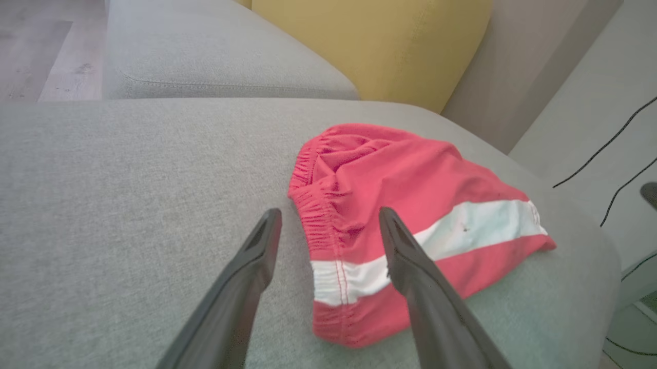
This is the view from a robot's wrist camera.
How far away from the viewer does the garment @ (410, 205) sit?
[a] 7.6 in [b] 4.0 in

[a] 7.6 in

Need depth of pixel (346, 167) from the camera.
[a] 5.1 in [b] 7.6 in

[b] 7.6 in

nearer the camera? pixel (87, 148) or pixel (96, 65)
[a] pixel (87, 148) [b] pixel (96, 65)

[a] pixel (87, 148)

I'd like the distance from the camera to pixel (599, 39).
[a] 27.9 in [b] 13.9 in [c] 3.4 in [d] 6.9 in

[a] 27.9 in

